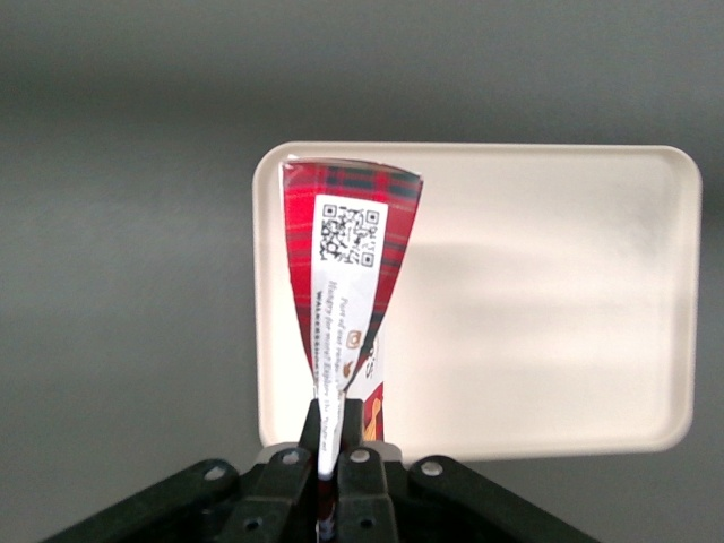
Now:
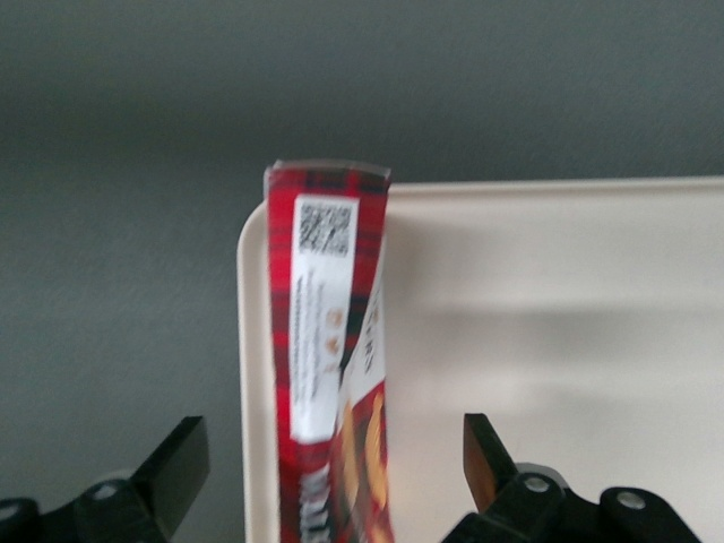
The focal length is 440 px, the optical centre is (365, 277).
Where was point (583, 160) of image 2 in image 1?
[480, 130]
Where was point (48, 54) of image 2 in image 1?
[118, 41]
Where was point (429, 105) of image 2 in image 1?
[381, 89]
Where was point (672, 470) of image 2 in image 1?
[526, 329]
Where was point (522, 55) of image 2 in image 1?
[443, 58]
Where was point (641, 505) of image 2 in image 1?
on the gripper
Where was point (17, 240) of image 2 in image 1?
[98, 171]
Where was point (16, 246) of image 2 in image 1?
[97, 175]
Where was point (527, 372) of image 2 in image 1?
[439, 267]
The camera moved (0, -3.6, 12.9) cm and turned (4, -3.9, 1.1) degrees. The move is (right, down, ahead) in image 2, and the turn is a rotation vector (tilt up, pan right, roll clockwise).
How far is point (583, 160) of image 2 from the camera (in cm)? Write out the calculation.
Match in image 1: (480, 130)
Lens distortion: small
Corrected for the turn = (480, 130) rotated by (-4, 3.9, -1.1) degrees = (507, 158)
Disparity in x = 507 - 583 = -76 px
Pixels from centre = 507 - 365 = 142 px
Depth = (focal length × move right - pixels from centre × move ahead) / disparity = (440 × 0 - 142 × 12.9) / (-76) = (0 - 1831.8) / (-76) = -1831.8 / (-76) = 24.1 cm
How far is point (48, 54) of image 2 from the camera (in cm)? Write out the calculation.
Match in image 1: (118, 41)
Lens distortion: small
Corrected for the turn = (118, 41) rotated by (-4, 3.9, -1.1) degrees = (159, 91)
Disparity in x = 159 - 48 = 111 px
Pixels from centre = 159 - 365 = -206 px
Depth = (focal length × move right - pixels from centre × move ahead) / disparity = (440 × 0 - (-206) × 12.9) / 111 = (0 - (-2657.4)) / 111 = 2657.4 / 111 = 23.9 cm
